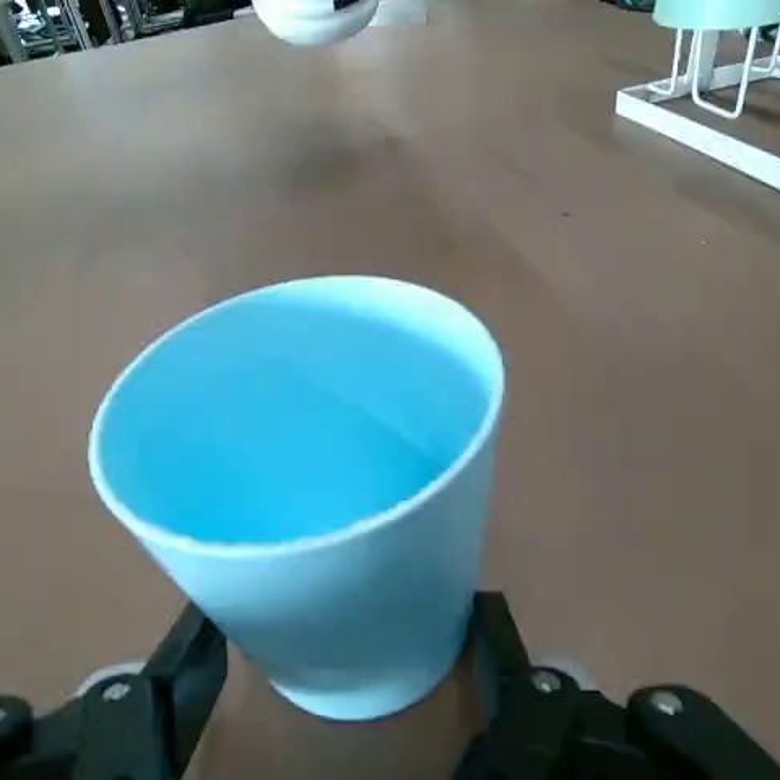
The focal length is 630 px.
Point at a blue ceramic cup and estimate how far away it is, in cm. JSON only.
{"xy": [293, 447], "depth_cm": 15.5}
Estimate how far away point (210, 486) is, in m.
0.140
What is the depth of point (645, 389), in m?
0.226
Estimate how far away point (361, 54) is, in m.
0.708
